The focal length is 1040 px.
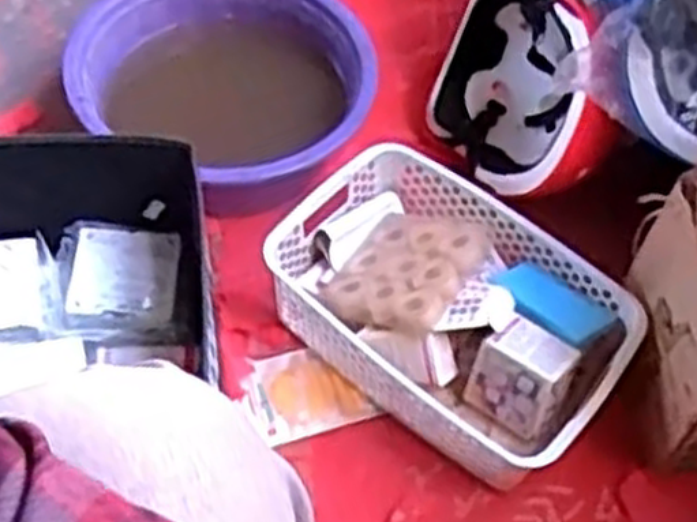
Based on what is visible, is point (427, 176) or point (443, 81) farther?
point (443, 81)

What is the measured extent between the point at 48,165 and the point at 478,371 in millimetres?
385

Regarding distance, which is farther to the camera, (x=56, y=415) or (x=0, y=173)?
(x=0, y=173)

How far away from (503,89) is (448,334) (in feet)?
1.095

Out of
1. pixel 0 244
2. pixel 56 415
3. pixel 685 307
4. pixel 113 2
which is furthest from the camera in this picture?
pixel 113 2

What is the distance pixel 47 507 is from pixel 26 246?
25.88 inches

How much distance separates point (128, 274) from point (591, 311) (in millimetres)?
394

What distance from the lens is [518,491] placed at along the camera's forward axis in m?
0.868

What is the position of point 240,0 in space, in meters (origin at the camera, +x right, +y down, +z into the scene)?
(-0.115, -0.279, 1.103)

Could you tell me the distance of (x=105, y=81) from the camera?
3.515 ft

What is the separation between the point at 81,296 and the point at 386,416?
0.280 meters

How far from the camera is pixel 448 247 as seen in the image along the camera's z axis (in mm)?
908

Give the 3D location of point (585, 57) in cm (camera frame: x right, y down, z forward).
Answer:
(20.1, -17.2, 87.5)

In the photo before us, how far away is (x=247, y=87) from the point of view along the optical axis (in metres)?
1.095

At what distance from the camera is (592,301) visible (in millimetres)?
894

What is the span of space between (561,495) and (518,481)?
0.036m

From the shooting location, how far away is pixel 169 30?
1.097m

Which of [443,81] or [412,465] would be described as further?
[443,81]

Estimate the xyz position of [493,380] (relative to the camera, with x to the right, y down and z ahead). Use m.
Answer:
(0.116, 0.096, 0.850)

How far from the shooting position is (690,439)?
0.812 meters

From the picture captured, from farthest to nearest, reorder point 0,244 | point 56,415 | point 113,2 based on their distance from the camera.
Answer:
point 113,2, point 0,244, point 56,415

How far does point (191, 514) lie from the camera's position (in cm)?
35.9

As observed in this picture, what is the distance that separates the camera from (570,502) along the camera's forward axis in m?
0.866
